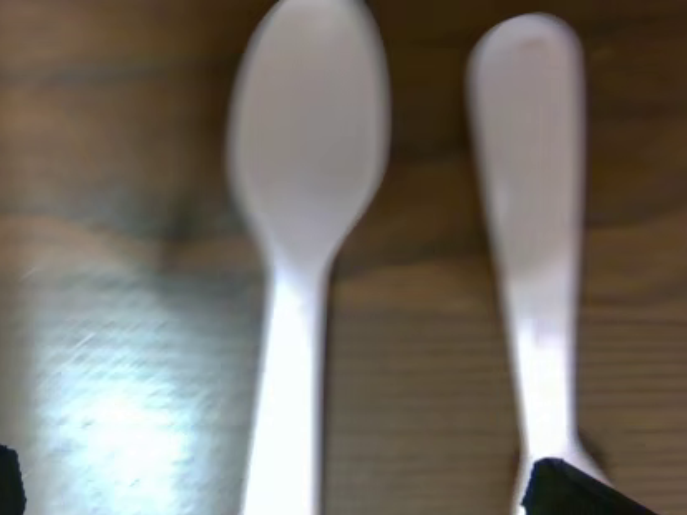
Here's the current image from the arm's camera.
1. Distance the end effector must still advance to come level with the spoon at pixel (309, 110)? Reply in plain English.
That'd be 60 millimeters.
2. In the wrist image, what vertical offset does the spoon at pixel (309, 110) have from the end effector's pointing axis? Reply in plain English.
Move 59 millimeters up.
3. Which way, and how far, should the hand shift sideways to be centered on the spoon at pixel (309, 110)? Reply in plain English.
It's 9 millimeters right.
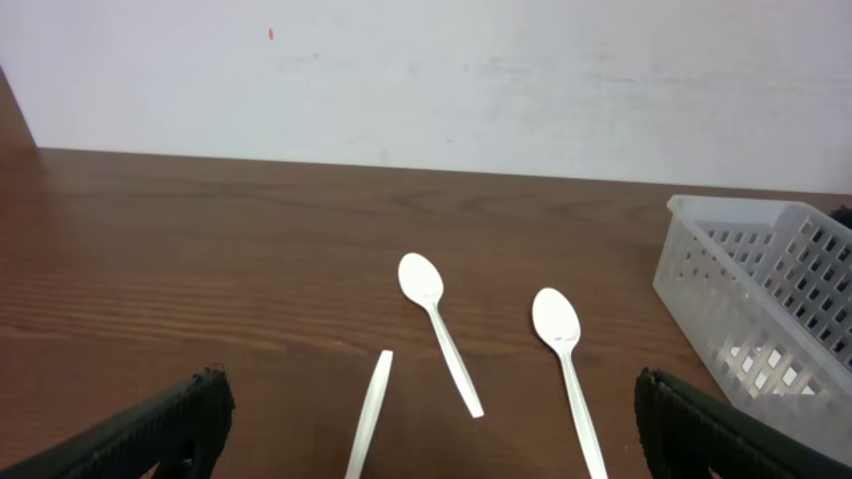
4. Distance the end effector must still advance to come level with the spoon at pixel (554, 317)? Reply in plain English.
That'd be 220 millimeters.
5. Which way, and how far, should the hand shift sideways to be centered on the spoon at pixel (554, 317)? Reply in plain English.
It's 103 millimeters right.
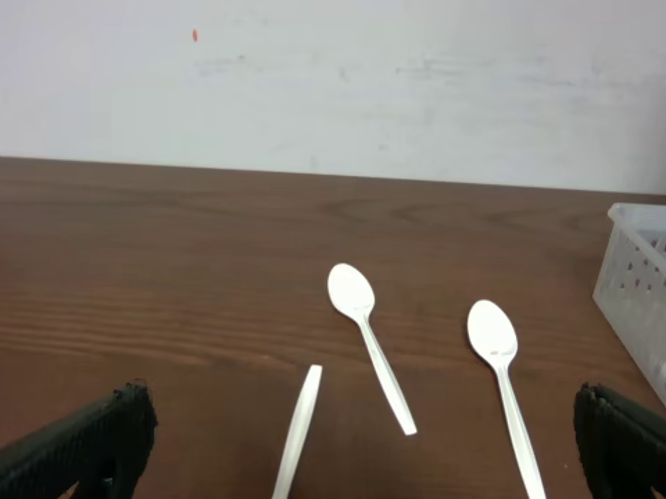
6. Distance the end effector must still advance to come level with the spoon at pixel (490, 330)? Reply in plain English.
That'd be 220 millimeters.
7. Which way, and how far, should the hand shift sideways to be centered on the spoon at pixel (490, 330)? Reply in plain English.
It's 103 millimeters right.
